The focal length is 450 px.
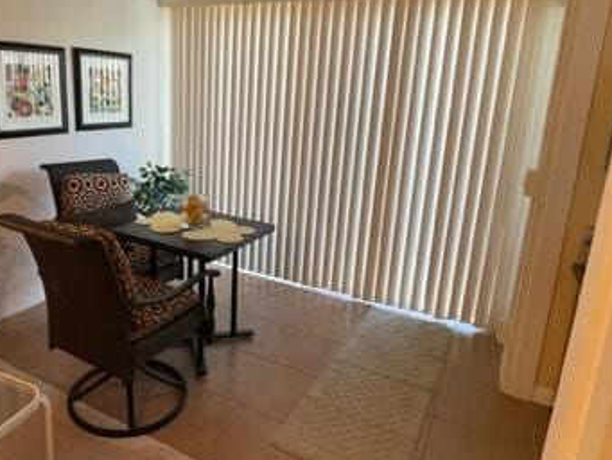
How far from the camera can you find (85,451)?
1.88 m

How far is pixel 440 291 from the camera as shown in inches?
132

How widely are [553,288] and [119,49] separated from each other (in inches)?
126

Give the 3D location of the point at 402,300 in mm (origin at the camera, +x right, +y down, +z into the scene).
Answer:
(662, 496, 3472)

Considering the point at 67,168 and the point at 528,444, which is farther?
the point at 67,168

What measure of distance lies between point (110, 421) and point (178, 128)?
2.58 m

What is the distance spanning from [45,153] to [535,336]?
3.10 metres

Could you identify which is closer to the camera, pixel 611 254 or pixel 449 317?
pixel 611 254

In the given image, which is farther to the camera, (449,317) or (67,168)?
(449,317)

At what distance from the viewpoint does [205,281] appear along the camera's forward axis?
2.50 meters

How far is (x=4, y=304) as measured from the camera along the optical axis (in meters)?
2.76

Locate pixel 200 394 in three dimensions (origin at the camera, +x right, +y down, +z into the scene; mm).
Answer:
(-565, 828, 2321)

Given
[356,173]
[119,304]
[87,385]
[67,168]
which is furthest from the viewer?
[356,173]

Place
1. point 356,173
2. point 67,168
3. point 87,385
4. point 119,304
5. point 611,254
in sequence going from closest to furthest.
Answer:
point 611,254
point 119,304
point 87,385
point 67,168
point 356,173

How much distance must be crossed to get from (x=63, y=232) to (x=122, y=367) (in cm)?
64

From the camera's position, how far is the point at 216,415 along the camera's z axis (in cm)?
220

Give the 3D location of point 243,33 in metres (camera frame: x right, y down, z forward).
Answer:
(-0.52, -1.56, 3.39)

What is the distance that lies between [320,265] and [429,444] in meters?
1.65

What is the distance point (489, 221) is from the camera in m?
3.13

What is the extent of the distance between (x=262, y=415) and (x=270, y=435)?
0.13 m

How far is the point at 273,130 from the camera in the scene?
139 inches

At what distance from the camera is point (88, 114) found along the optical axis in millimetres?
3068

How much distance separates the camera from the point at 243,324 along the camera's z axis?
10.1 ft
